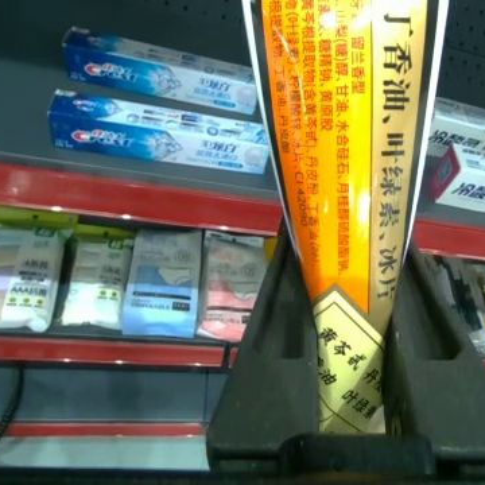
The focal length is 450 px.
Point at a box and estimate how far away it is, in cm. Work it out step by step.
Position in the image: (100, 125)
Endpoints: (154, 159), (163, 107)
Size in pixels = √((163 - 154)² + (159 - 107)²) = 53 px
Physical size ≈ 4.9 cm
Distance from the camera = focal length · physical size / size in pixels = 450 · 4.9 / 53 = 41.6 cm
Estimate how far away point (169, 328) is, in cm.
74.0
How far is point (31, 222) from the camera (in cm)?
79.0
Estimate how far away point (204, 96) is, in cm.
49.1
